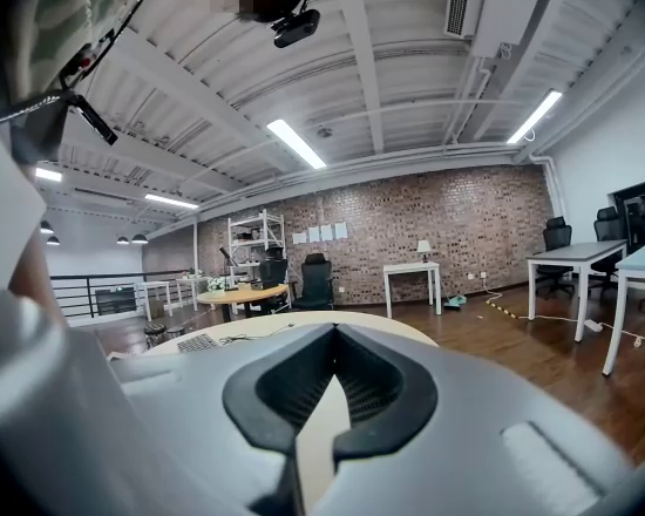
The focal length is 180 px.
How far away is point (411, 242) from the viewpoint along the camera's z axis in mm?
2801

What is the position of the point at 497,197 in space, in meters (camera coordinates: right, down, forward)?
(3.132, -0.994, 2.162)

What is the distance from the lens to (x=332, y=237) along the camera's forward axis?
10.805ft

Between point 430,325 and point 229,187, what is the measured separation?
4.494 metres

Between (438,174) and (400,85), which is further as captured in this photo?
(438,174)

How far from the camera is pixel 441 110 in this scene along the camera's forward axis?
164.0 centimetres

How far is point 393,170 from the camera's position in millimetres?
2744

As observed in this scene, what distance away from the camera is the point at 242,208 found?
398.0cm

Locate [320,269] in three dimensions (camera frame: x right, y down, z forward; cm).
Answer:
(-2.8, 17.6, 278.4)

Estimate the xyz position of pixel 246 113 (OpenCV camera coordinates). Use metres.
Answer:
(-1.029, -1.829, 1.756)

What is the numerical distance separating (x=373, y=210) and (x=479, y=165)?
2.226 m

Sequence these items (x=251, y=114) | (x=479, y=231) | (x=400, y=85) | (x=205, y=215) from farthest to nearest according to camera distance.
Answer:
(x=205, y=215) → (x=479, y=231) → (x=251, y=114) → (x=400, y=85)

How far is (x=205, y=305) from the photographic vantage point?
4166 mm

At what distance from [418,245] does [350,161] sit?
6.048ft

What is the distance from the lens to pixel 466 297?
98.41 inches

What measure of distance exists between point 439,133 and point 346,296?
336.5 cm

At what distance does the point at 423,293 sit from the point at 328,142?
3.073 metres

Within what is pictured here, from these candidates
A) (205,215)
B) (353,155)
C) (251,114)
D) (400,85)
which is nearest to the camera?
(400,85)

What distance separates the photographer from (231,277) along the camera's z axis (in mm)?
3469

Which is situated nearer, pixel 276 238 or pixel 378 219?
pixel 378 219

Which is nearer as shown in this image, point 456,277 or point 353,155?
point 456,277

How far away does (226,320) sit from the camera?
169.9cm

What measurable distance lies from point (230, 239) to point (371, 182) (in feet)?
9.851
